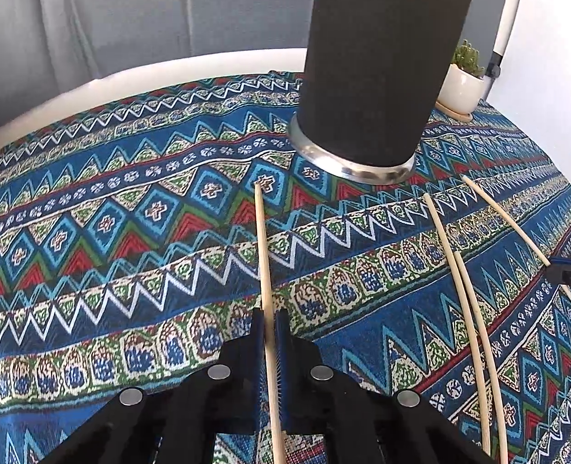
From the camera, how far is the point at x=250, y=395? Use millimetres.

67 mm.

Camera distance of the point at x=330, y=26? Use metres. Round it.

0.14 m.

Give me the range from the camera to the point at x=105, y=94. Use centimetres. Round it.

32 cm.

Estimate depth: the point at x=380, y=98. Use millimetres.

158 mm.

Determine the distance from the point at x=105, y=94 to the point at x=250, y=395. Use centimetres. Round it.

44 cm.

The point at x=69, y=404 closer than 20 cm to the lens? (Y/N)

Y.

